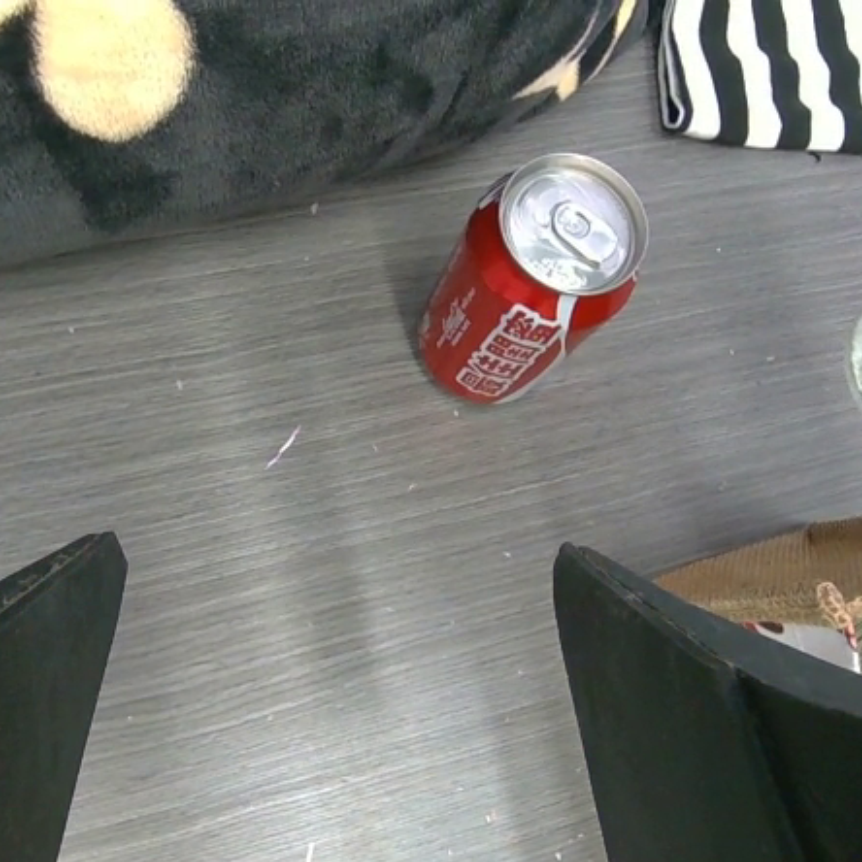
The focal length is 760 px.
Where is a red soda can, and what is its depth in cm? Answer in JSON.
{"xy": [544, 263], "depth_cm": 25.6}
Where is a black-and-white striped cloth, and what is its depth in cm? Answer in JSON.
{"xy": [820, 76], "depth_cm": 42.2}
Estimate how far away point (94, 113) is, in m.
0.216
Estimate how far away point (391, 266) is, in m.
0.375
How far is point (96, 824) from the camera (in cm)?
30.5
